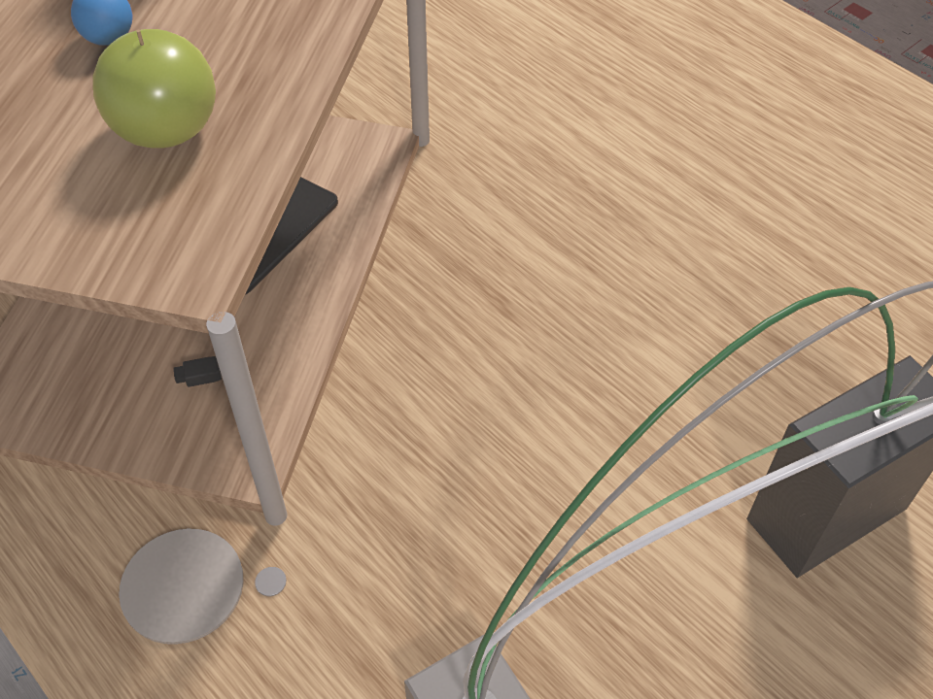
Prompt: What's the depth to the coin @ (270,582)?
1) 168mm
2) 367mm
3) 802mm
Response: 3

Prompt: How far off is the coaster @ (181,586) from whoever took this picture?
1) 797mm
2) 439mm
Response: 1

Prompt: Depth-wise, the surface at (254,313) or the surface at (167,605): which comes first?
1) the surface at (167,605)
2) the surface at (254,313)
Response: 1

